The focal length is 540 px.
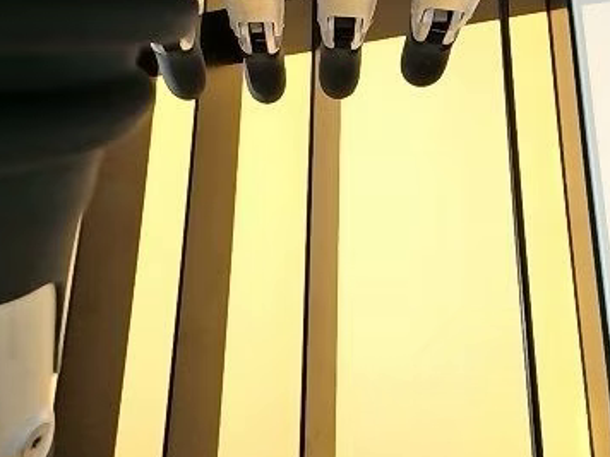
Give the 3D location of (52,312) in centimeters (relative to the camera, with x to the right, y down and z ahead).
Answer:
(-3.3, 1.1, 6.9)

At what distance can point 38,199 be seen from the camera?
0.188ft

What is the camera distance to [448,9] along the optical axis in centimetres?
13.0

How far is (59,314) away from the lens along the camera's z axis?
0.071 m

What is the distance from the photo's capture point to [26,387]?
6.9 centimetres

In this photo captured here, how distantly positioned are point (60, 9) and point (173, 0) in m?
0.015

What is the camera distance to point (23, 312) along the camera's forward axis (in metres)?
0.063

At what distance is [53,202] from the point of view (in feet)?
0.197

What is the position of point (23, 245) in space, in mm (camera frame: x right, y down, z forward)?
(-31, 2, 59)

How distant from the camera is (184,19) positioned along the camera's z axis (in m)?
0.065

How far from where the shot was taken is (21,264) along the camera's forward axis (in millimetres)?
59

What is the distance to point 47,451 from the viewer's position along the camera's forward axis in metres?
0.078

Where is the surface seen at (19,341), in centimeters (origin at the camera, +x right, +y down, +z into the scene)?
(-3.5, 1.4, 6.4)
